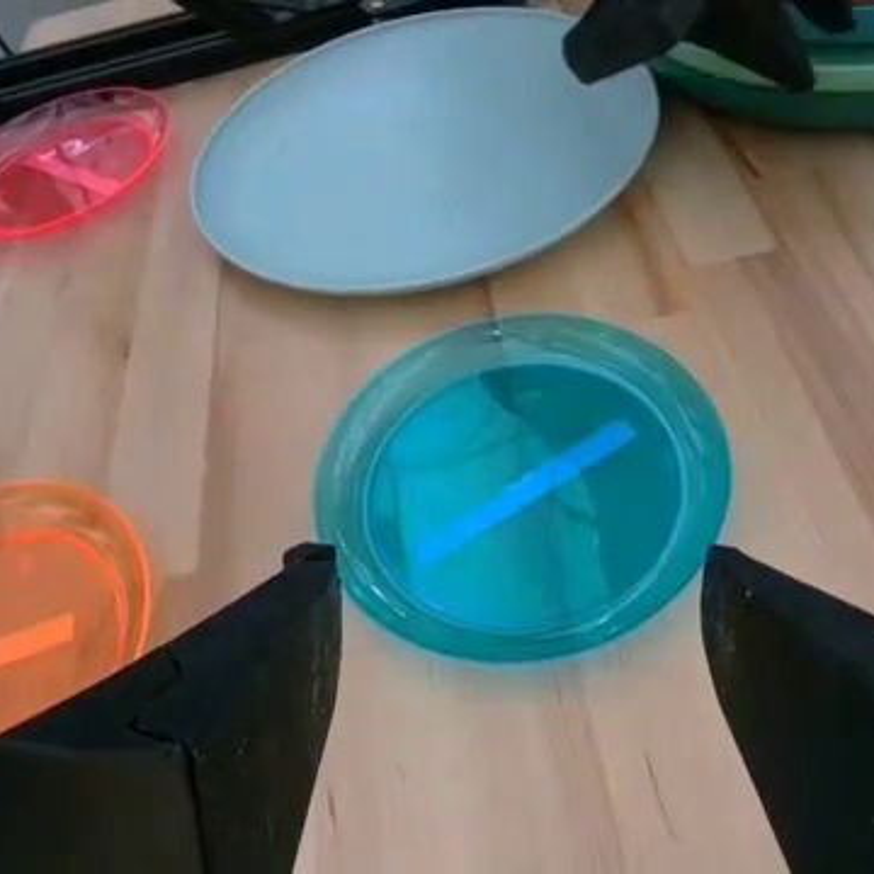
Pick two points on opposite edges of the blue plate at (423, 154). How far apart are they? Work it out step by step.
True size ≈ 25.9 cm
Opposite edges: (194, 213), (654, 90)
Apparent size = √((654 - 194)² + (213 - 90)²) = 476 px
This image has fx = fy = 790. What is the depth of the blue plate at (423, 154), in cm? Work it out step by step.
Distance from the camera = focal length × true size / apparent size = 790 × 25.9 / 476 = 43.0 cm
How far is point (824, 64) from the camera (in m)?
0.365
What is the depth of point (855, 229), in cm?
35.6
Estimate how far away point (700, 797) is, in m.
0.232
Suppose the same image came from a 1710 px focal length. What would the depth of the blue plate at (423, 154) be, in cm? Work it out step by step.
Distance from the camera = focal length × true size / apparent size = 1710 × 25.9 / 476 = 93.0 cm
